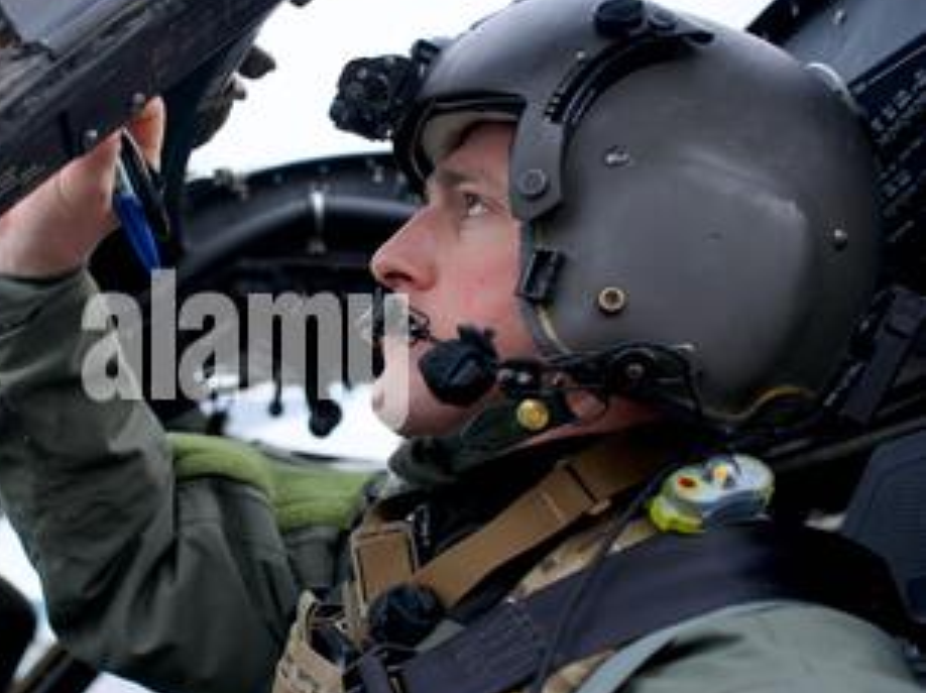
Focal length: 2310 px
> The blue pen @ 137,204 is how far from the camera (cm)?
roughly 148.0 centimetres
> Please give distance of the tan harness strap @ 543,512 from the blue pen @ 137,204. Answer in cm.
roughly 33.6 centimetres
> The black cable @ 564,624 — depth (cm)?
roughly 141.1 centimetres
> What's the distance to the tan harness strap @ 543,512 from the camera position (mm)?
roughly 1528 millimetres
